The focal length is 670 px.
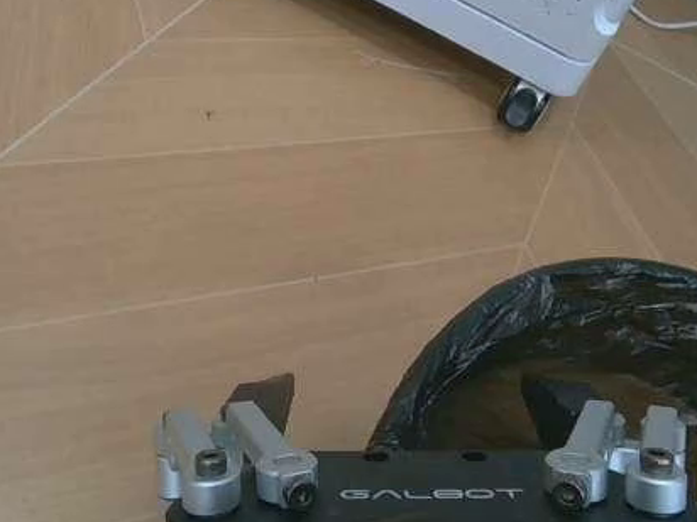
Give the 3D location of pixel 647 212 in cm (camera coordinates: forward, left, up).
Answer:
(66.5, -30.4, 5.0)

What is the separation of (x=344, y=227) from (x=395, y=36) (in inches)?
10.82

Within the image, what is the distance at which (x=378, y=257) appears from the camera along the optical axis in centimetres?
55.0

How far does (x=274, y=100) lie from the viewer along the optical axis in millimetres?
619

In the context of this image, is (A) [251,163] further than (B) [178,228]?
Yes

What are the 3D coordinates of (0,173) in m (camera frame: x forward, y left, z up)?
(0.506, 0.260, 0.066)

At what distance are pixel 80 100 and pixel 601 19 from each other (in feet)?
1.484

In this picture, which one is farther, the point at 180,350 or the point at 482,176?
the point at 482,176

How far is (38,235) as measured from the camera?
486mm

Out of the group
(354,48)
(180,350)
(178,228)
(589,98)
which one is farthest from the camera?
(589,98)

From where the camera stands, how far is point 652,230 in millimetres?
650

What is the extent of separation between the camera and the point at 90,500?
1.311ft

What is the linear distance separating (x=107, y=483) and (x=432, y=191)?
356 mm

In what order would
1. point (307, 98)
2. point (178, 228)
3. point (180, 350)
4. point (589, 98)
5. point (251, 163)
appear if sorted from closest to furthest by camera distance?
point (180, 350)
point (178, 228)
point (251, 163)
point (307, 98)
point (589, 98)

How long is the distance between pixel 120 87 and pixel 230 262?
0.200m

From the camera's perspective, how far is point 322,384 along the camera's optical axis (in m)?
0.477

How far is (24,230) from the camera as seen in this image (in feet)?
1.590

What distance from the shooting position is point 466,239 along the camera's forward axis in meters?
0.584

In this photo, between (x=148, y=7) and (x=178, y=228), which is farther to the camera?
(x=148, y=7)

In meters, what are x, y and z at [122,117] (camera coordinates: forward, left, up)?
(0.563, 0.189, 0.121)

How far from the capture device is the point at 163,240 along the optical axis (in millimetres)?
508

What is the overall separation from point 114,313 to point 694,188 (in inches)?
23.56

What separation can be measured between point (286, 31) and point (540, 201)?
1.011 feet
